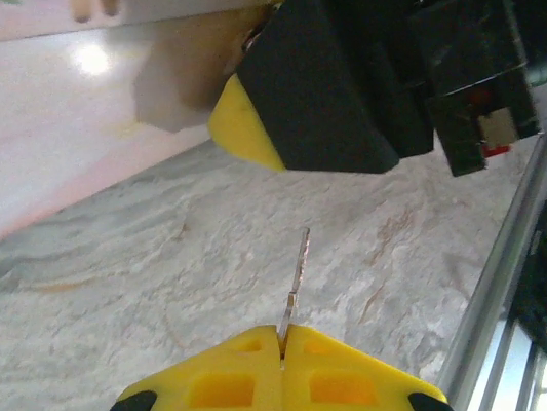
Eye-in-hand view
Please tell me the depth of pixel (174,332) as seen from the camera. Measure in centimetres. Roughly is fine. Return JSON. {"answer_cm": 18}
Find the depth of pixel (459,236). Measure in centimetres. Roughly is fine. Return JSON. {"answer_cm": 33}
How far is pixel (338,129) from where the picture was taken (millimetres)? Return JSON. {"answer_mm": 120}
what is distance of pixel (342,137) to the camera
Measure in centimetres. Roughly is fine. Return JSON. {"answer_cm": 12}
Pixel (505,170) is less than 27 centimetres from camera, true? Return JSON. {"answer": false}
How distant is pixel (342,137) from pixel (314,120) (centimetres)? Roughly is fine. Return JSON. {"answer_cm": 1}
